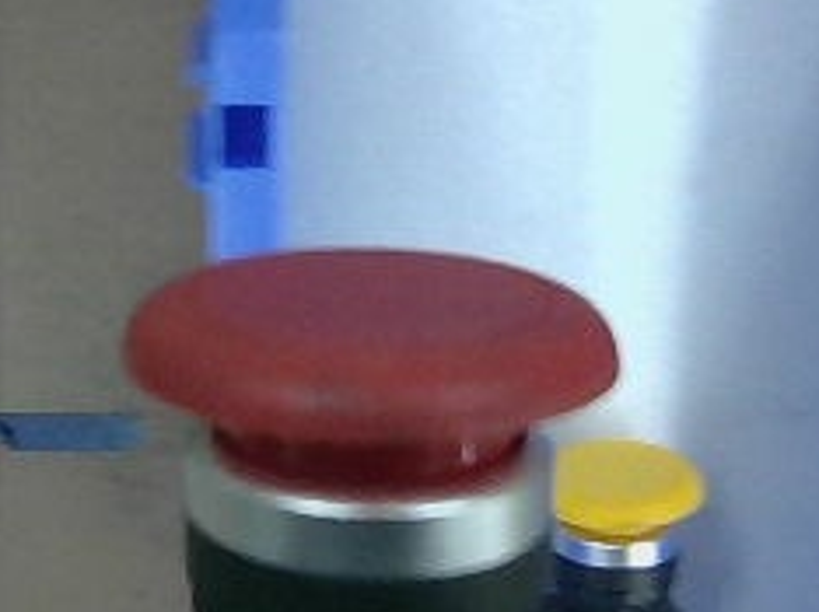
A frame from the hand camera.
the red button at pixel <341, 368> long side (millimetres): 41
